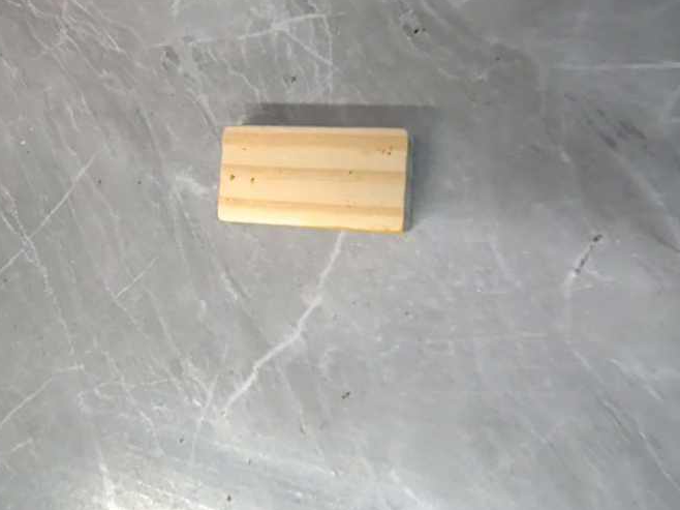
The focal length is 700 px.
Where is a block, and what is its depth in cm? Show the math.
Position in the image: (299, 177)
Edge pixels: (220, 174), (406, 182)
Size in the image = √((406 − 220)² + (182 − 174)²) = 186 px
Actual size ≈ 5.9 cm
Depth = focal length × actual size ÷ size in the image = 700 × 5.9 ÷ 186 = 22.2 cm
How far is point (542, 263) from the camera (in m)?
0.21
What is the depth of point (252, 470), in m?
0.23
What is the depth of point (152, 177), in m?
0.25
